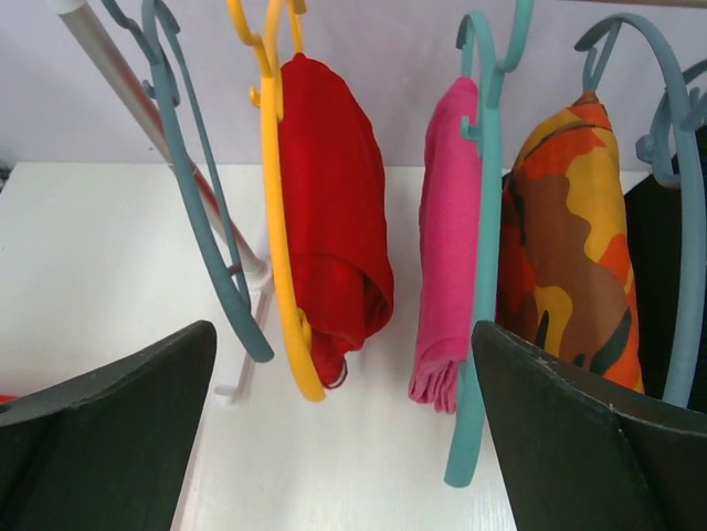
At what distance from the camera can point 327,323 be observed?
304 millimetres

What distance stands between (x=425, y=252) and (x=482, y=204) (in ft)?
0.413

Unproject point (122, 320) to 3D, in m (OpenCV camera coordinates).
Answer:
(-0.345, 0.076, 0.642)

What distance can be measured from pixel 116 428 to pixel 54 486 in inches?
0.70

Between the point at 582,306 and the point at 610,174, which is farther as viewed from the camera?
the point at 610,174

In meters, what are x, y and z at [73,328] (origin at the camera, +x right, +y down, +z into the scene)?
(-0.421, 0.088, 0.644)

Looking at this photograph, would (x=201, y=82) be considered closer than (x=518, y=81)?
No

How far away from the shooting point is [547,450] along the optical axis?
94 millimetres

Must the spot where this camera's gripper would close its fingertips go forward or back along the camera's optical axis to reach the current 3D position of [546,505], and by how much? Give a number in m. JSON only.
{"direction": "back", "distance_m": 0.054}

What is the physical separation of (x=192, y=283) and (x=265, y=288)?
0.123m

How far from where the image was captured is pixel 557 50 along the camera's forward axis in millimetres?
500

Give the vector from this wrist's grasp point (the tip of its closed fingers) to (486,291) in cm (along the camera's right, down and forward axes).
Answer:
(6.9, -0.9, 6.5)

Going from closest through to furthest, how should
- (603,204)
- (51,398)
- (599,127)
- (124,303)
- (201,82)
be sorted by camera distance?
(51,398) → (603,204) → (599,127) → (201,82) → (124,303)

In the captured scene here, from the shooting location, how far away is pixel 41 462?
6.5cm

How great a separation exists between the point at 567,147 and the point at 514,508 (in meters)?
0.296

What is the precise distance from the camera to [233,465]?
0.538 meters

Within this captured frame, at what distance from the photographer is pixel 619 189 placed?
1.029ft

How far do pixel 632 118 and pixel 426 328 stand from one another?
49.2 centimetres

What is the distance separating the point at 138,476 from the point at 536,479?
90 millimetres

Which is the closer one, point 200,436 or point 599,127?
point 599,127

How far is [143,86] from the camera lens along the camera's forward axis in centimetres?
30.6

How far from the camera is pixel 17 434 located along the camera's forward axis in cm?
6.1

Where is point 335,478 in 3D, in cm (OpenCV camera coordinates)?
(-2.2, 25.2, 52.0)

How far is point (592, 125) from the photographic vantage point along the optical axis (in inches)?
13.15

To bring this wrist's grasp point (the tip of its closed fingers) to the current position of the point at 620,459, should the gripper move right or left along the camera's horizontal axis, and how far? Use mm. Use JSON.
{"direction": "right", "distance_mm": 47}

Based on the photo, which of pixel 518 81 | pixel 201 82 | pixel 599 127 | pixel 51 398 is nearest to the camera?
pixel 51 398

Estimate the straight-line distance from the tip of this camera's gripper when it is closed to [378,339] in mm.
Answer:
450
